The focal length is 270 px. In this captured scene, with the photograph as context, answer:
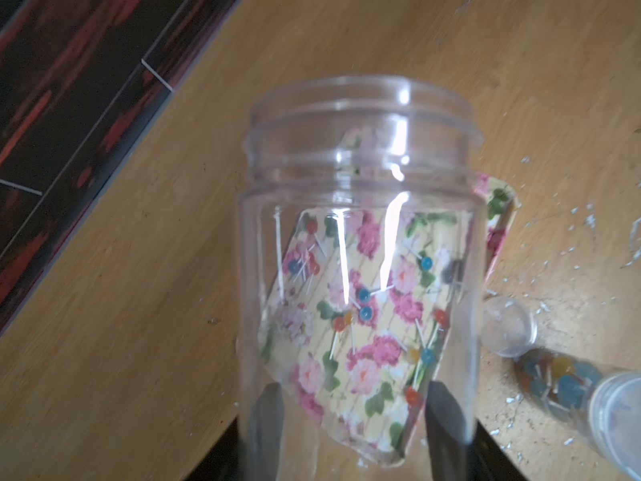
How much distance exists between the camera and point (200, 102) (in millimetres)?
426

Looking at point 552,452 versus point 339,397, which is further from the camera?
point 552,452

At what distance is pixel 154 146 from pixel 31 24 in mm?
148

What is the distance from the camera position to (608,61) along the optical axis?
0.274 metres

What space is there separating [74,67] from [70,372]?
0.360 meters

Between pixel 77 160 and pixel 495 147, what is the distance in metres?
0.556

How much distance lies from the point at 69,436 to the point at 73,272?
7.62 inches

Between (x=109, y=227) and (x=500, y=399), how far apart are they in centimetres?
52.9

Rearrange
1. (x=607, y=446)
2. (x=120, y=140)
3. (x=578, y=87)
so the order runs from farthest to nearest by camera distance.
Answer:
(x=120, y=140) > (x=578, y=87) > (x=607, y=446)

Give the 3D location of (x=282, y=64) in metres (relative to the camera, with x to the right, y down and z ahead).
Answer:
(-0.052, -0.237, 0.399)

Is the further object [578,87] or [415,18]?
[415,18]

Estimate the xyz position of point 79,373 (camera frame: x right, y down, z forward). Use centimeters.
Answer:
(-30.3, 15.9, 37.8)

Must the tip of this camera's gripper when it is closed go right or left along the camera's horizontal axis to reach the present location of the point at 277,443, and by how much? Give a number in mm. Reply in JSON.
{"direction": "left", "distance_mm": 21}

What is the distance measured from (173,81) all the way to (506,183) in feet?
1.629

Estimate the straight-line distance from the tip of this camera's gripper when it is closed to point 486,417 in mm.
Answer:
235

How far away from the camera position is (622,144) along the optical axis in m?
0.253

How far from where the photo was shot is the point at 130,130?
0.451 m

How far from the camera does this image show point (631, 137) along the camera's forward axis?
0.826ft

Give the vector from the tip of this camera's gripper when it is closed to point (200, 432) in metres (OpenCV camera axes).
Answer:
(-0.143, 0.150, 0.222)

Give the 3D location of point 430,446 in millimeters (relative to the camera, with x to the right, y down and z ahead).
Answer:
(30, 52, 68)

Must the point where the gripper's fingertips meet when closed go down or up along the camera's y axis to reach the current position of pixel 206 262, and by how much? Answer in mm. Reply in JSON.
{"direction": "up", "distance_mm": 25}

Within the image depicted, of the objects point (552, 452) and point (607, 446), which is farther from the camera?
point (552, 452)

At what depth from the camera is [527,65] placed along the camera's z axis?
29.9 centimetres

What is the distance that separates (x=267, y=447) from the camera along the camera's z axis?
6.9 centimetres

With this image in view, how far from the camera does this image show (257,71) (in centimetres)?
40.9

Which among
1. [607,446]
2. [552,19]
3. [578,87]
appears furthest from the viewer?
[552,19]

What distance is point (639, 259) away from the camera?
0.751ft
